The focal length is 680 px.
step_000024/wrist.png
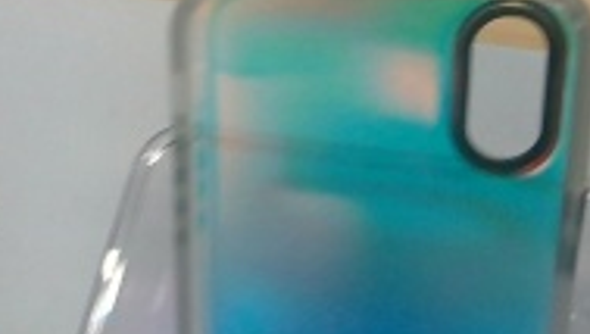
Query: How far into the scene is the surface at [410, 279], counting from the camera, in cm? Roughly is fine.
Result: 11
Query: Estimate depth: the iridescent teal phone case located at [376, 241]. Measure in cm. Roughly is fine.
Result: 11
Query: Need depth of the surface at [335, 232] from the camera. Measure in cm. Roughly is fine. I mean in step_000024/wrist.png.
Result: 11
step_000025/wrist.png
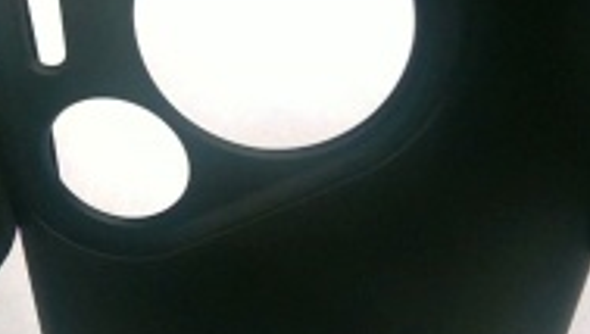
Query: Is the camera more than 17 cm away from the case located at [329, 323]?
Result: No.
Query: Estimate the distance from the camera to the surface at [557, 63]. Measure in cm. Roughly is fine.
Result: 7
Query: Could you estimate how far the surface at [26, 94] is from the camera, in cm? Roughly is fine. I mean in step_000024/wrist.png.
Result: 24
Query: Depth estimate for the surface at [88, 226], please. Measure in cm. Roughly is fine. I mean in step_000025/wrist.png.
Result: 9
